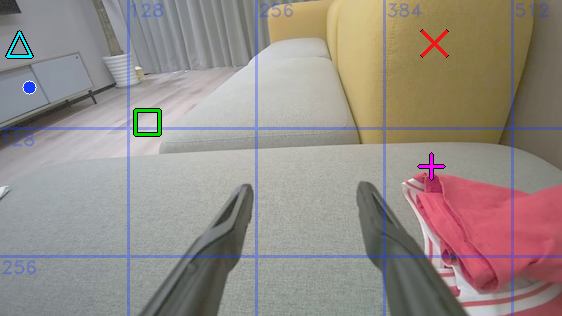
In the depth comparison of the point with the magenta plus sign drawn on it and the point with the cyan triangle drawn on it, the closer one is the point with the magenta plus sign drawn on it.
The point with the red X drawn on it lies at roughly 47.8 cm from the camera.
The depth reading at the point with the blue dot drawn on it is 211.9 cm.
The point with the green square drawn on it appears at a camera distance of 201.3 cm.
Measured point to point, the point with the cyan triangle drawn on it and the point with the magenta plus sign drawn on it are 337.7 cm apart.
